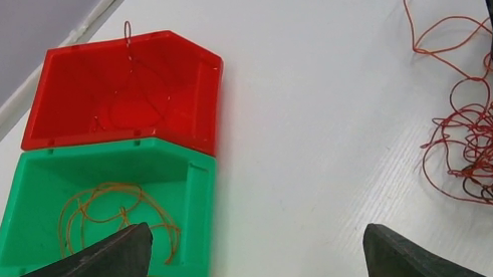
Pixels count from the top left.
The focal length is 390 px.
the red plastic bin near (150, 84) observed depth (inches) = 17.6
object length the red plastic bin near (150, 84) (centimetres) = 18.2
